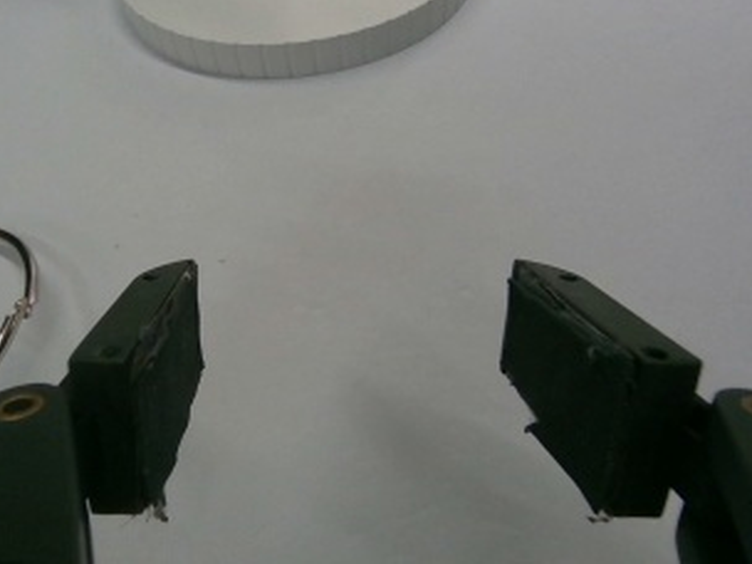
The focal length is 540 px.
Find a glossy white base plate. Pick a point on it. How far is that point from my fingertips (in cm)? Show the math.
Where the fingertips would meet: pixel (348, 298), depth: about 11.2 cm
Glossy white base plate: pixel (238, 23), depth: about 21.5 cm
Ahead = object depth - fingertip depth = 21.5 - 11.2 = 10.3 cm
Right of the fingertips: about -3.6 cm
Down from the fingertips: about -10.4 cm
Straight-line distance = sqrt(ahead^2 + right^2 + down^2) = sqrt(10.3^2 + (-3.6)^2 + (-10.4)^2) = 15.1 cm
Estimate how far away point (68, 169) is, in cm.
19.9
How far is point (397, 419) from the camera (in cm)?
13.8
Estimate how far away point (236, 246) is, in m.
0.172
